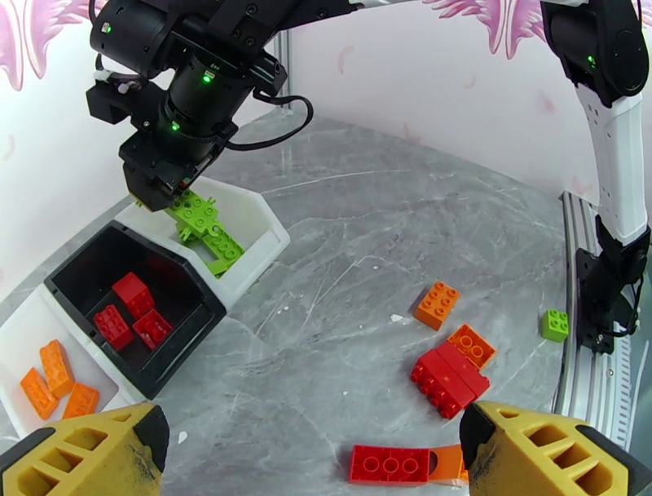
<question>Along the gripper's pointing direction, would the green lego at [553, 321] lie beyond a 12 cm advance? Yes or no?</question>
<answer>Yes.</answer>
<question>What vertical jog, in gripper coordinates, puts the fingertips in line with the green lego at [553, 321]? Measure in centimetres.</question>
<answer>Down: 12.6 cm.</answer>
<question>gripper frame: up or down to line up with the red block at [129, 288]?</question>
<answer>Down.</answer>
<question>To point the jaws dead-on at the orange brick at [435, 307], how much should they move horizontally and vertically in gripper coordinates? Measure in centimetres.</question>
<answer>Right: 12.6 cm, then down: 12.0 cm.</answer>
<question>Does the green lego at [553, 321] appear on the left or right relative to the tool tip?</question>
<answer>Right.</answer>
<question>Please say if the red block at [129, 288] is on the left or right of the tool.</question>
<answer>Left.</answer>
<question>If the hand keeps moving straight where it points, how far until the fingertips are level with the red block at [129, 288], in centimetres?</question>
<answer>22.7 cm.</answer>
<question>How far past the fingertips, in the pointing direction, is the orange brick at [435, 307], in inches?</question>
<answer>8.8 in.</answer>
